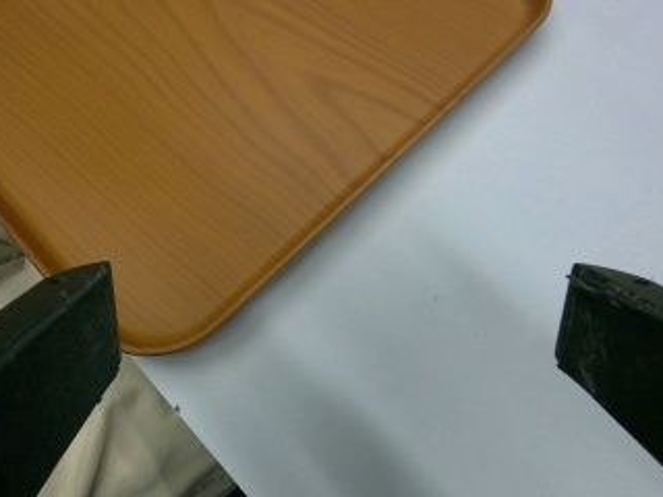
Input: Going by depth from the camera, is pixel x=587, y=396 the nearer one relative to the tray at x=197, y=123? Reply YES or NO.
Output: YES.
Input: Check whether pixel x=514, y=32 lies at a greater depth than pixel x=402, y=210. Reply YES or NO.
Output: YES.
Input: Pick the nearer of pixel x=322, y=390 and pixel x=603, y=197.
Output: Pixel x=322, y=390.
Input: Tell me the distance between pixel x=587, y=396 and the tray at x=197, y=123. No need to be exact.
Output: ~188 mm.
Input: Please report the distance between the lens and pixel x=552, y=251. No need to be exact.
Output: ~186 mm.
